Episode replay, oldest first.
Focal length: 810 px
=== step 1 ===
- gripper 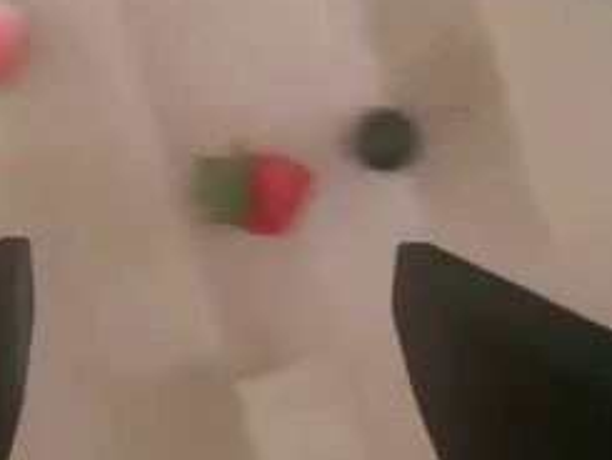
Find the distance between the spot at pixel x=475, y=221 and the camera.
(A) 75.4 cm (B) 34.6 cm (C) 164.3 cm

B

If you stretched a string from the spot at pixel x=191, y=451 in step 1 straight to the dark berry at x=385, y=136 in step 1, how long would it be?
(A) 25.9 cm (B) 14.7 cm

B

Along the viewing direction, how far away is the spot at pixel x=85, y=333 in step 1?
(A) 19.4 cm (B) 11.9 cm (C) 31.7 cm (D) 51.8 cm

C

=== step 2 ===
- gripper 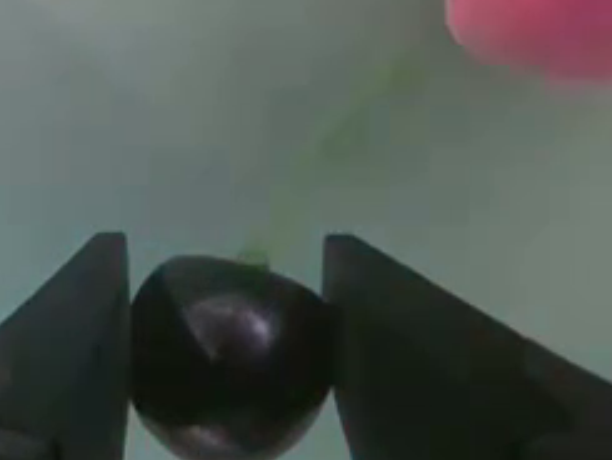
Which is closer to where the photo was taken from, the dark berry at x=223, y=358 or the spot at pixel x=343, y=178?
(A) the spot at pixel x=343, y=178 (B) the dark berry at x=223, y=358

B

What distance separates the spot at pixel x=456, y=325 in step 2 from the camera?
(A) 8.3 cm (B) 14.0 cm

A

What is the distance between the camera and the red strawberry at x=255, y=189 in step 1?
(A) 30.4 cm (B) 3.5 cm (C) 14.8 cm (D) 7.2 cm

A

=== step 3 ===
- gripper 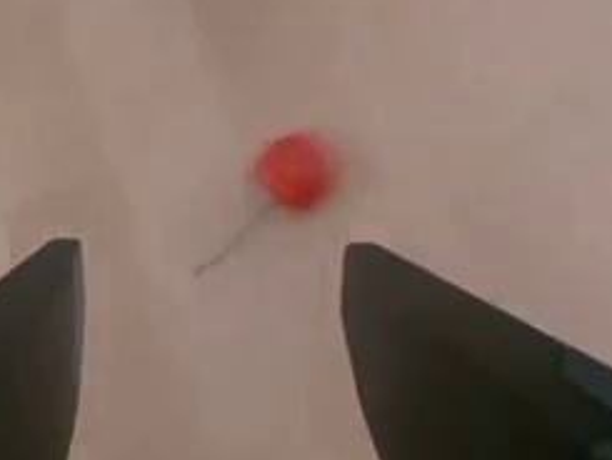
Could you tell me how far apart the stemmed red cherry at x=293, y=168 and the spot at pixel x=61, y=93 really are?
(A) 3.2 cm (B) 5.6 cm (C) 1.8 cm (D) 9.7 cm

D

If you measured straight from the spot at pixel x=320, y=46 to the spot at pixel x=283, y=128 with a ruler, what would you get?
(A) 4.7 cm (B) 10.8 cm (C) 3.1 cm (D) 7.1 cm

C

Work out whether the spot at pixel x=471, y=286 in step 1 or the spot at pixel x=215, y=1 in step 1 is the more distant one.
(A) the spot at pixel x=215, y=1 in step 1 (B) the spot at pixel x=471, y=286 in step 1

A

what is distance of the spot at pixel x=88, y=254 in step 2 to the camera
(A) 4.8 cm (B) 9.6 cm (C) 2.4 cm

B

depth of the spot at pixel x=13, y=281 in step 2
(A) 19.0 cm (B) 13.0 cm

B

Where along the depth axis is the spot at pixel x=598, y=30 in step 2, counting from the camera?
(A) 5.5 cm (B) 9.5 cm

B

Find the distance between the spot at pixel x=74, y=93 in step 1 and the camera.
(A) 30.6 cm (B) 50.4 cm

A

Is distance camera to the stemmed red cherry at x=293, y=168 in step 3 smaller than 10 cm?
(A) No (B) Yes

A

